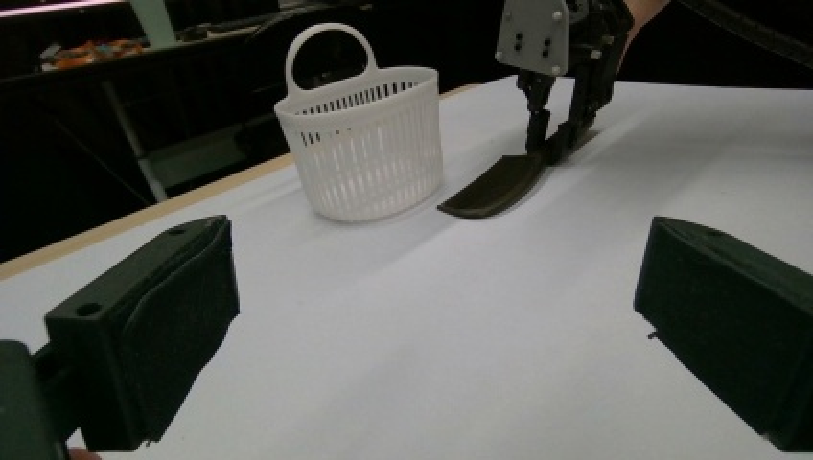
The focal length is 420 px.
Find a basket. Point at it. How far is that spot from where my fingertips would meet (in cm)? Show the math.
Where the fingertips would meet: at (443, 237), depth ≈ 11.2 cm
Basket: at (359, 125), depth ≈ 29.7 cm
Ahead = object depth − fingertip depth = 29.7 − 11.2 = 18.5 cm
Right of the fingertips ≈ -4.4 cm
Down from the fingertips ≈ -7.7 cm
Straight-line distance = √(ahead² + right² + down²) = √(18.5² + (-4.4)² + (-7.7)²) = 20.5 cm
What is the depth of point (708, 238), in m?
0.075
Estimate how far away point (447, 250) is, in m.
0.296
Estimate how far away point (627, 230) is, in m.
0.287
